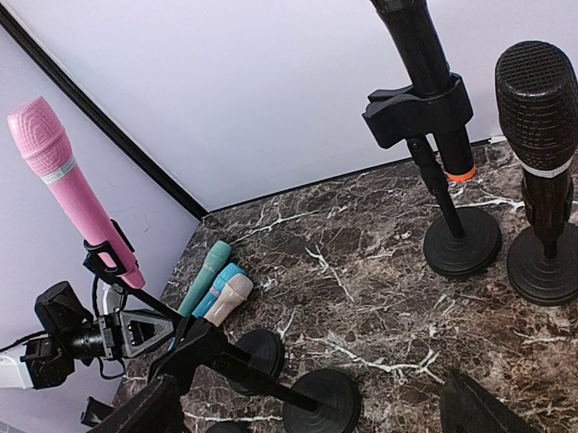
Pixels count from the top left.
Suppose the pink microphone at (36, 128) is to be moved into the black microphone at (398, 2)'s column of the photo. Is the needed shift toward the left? no
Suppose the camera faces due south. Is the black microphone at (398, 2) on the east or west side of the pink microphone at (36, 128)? west
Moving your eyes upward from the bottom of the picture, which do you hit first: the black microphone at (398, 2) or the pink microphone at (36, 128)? the pink microphone
